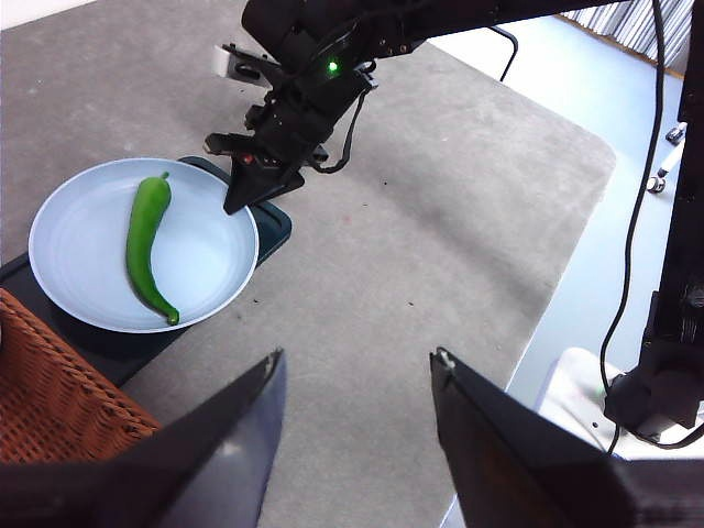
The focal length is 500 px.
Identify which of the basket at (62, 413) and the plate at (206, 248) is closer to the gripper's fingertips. the basket
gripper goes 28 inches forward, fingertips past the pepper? yes
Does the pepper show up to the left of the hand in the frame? yes
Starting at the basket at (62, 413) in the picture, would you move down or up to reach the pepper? up
